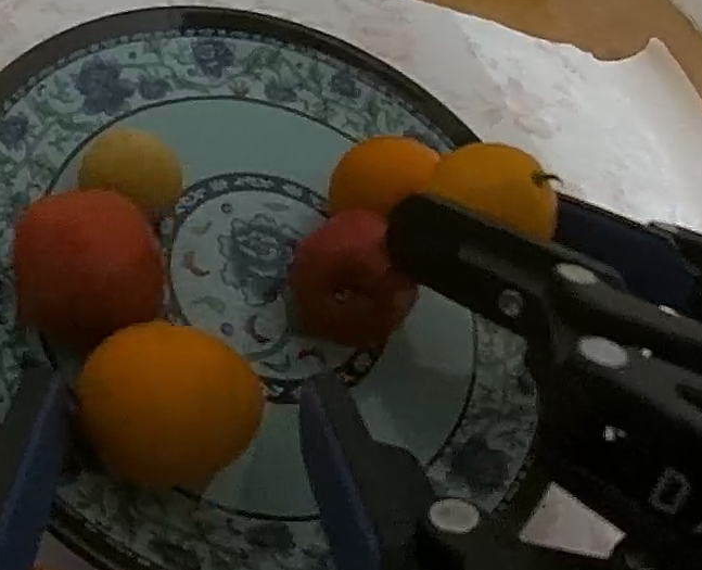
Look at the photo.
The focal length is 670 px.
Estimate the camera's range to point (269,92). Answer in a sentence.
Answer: Relative to the camera, point (269,92) sits at a depth of 20.2 centimeters.
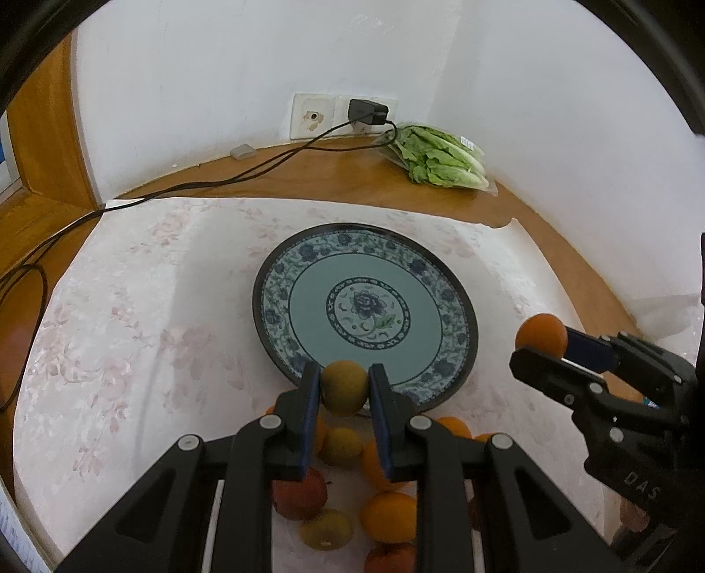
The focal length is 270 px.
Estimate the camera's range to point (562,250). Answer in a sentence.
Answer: Relative to the camera, point (562,250) sits at a depth of 41.0 centimeters.
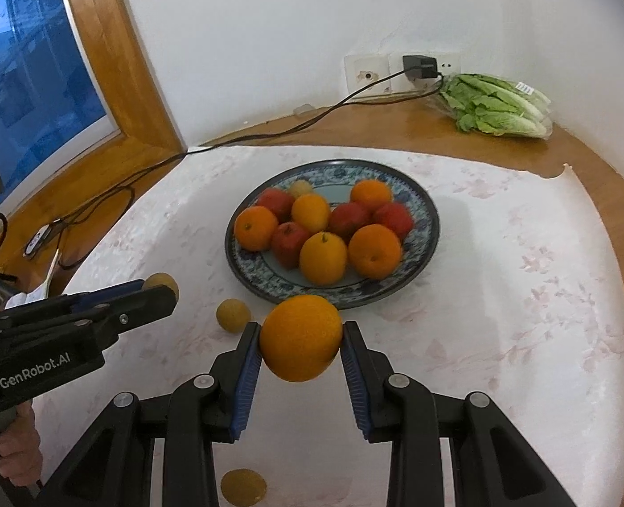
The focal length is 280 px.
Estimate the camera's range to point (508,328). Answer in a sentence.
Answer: Relative to the camera, point (508,328) sits at a depth of 14.6 centimeters.
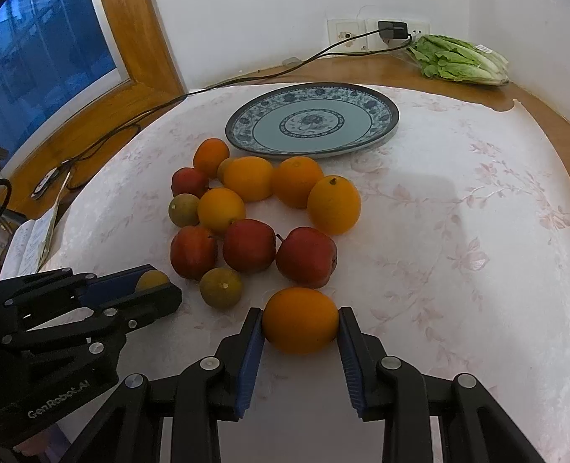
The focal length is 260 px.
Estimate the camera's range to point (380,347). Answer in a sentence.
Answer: Relative to the camera, point (380,347) sits at a depth of 8.4 centimeters.
